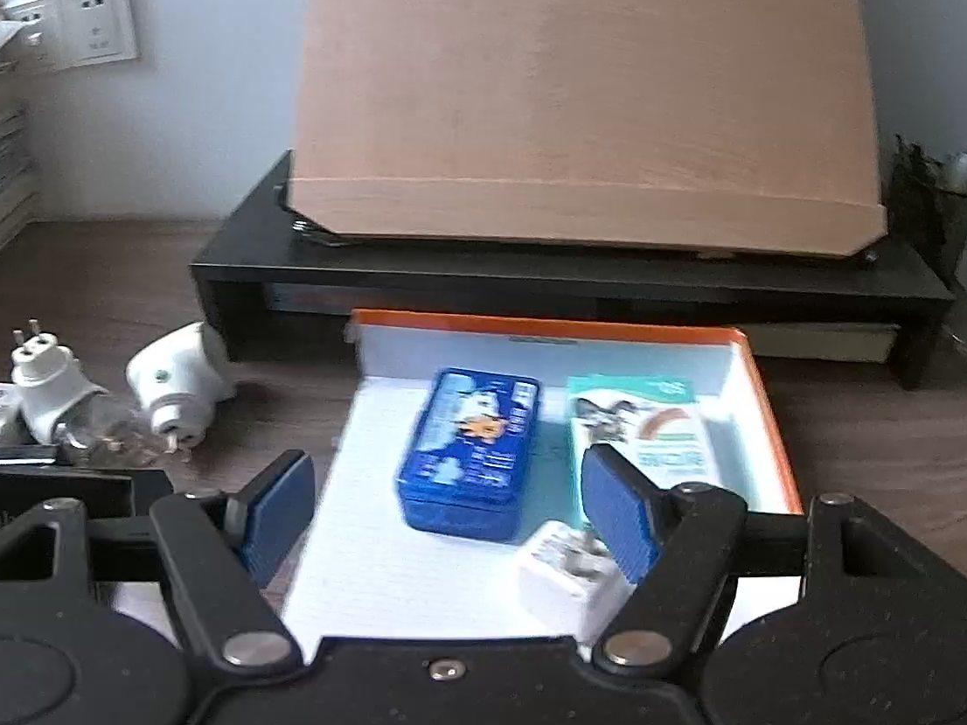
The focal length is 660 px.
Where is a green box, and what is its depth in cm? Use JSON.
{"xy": [645, 435], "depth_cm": 31.1}
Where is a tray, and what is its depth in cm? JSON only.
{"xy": [763, 417], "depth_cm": 29.7}
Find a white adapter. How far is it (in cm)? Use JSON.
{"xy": [566, 583], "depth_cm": 23.5}
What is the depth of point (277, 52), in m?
0.520
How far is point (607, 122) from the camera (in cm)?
38.2
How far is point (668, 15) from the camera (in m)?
0.376
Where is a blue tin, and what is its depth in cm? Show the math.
Location: (466, 465)
Endpoints: (410, 442), (529, 463)
Size in pixels = √((529 − 410)² + (463 − 442)²) = 121 px
True size ≈ 5.8 cm
Distance from the camera = focal length × true size ÷ size in pixels = 660 × 5.8 ÷ 121 = 31.6 cm
